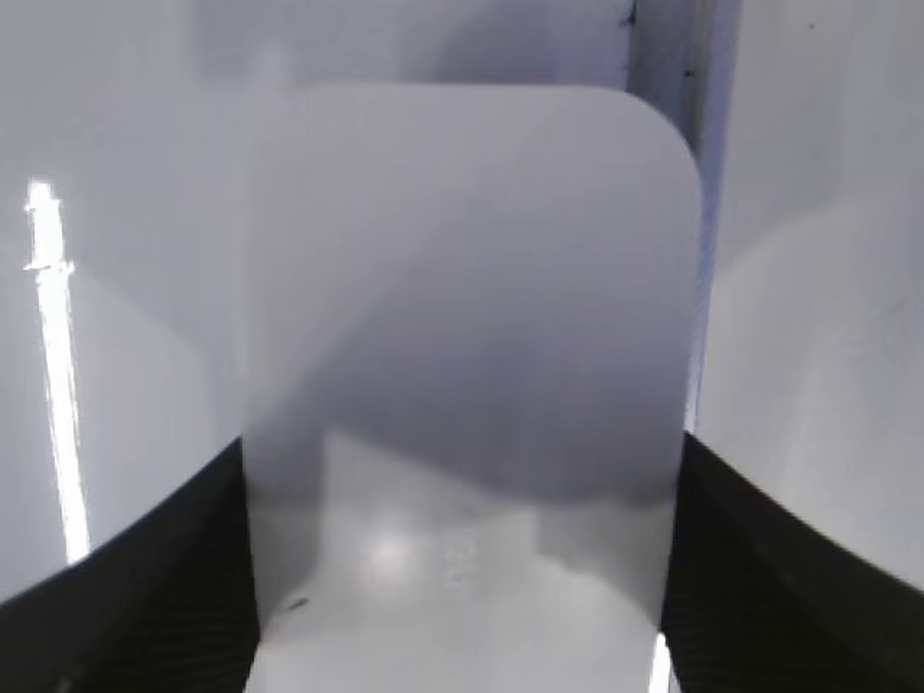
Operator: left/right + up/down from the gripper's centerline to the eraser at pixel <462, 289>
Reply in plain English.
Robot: Move 1 mm right and 38 mm up.
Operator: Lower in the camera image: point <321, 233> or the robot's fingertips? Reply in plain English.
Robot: The robot's fingertips are lower in the camera image.
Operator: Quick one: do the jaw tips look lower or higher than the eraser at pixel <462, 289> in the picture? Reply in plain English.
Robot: The jaw tips are lower in the picture.
